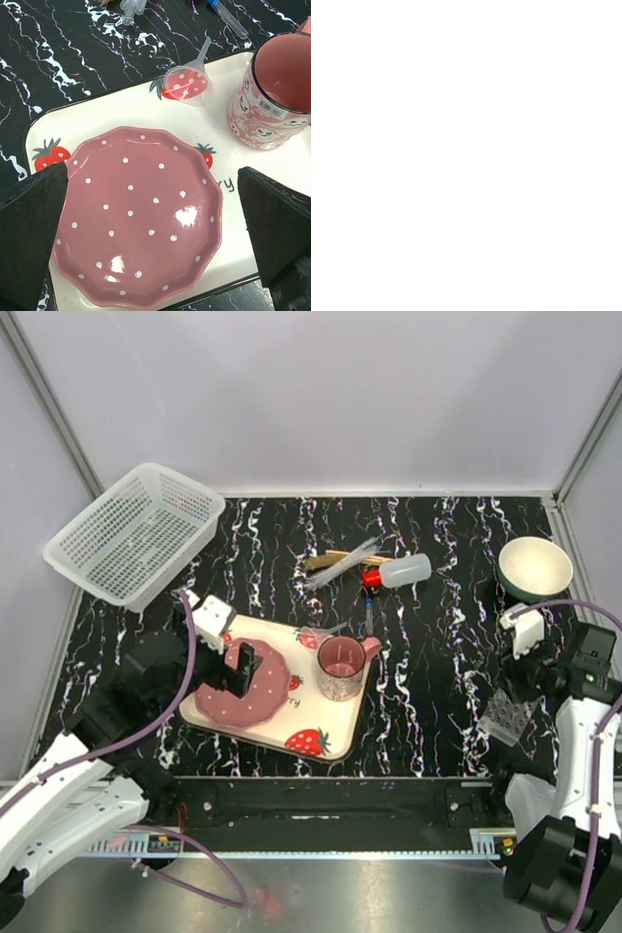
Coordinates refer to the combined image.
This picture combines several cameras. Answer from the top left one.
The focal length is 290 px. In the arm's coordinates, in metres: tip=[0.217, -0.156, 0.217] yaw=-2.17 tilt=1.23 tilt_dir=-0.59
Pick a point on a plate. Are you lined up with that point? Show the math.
Plate: pixel (134, 213)
Spot straight below the gripper: (160, 212)
Error right in the image ≈ -0.030 m
Error up in the image ≈ -0.001 m
Image right, in the arm's axes = (cos(yaw), sin(yaw)) = (cos(-2.17), sin(-2.17)) = (-0.564, -0.826)
Image up, in the arm's axes = (-sin(yaw), cos(yaw)) = (0.826, -0.564)
Move = error right × image right + error up × image up = -0.030 × (-0.564, -0.826) + (-0.001) × (0.826, -0.564) = (0.016, 0.025) m
New position = tip + move = (0.217, -0.156) + (0.016, 0.025) = (0.233, -0.131) m
Length of the move = √(0.016² + 0.025²) = 0.030 m
Lined up (within 0.02 m)? 0.030 ≥ 0.02, so no
